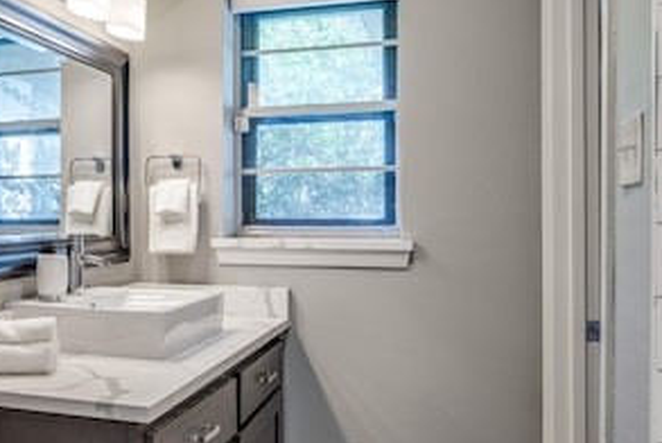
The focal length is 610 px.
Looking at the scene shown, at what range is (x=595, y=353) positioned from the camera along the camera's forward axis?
1.76 metres

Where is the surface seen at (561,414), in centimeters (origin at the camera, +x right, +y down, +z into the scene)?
(61, 53, 178)

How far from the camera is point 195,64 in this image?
2.07m

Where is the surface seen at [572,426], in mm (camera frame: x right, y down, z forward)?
(625, 546, 1753)

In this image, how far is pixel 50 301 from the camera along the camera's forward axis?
1.50 meters

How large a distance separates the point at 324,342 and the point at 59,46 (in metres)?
1.20

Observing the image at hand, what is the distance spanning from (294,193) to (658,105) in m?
1.37

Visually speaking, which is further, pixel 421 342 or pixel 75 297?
pixel 421 342

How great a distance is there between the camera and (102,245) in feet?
6.14

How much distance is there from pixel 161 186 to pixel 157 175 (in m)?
0.11

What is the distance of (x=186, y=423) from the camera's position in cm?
121

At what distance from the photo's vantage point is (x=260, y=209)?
2195 mm

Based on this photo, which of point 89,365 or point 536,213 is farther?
point 536,213

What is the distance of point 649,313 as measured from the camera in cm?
96

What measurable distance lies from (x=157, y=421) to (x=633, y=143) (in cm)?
92

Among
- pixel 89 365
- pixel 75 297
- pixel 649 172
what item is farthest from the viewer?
pixel 75 297

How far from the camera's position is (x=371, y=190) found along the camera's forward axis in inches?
83.7

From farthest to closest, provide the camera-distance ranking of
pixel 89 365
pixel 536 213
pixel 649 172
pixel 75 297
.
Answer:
pixel 536 213 > pixel 75 297 > pixel 89 365 > pixel 649 172

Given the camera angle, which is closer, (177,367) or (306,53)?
(177,367)

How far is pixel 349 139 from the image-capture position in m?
2.14

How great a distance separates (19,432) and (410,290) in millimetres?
1222

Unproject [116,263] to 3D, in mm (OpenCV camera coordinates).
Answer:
(-718, 138, 1939)

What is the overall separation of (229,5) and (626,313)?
1.63 m
